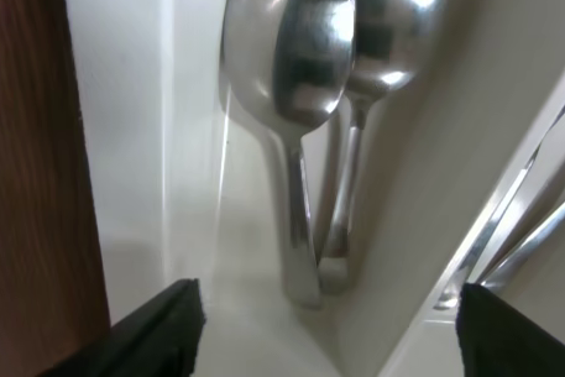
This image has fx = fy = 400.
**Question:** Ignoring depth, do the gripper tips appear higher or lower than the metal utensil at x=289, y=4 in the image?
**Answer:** lower

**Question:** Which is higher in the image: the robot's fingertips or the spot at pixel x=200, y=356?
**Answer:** the robot's fingertips

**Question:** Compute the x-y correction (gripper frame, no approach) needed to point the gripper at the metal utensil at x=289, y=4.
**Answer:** left by 1.1 centimeters, up by 6.2 centimeters

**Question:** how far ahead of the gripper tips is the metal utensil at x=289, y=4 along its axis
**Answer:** 5.8 centimeters

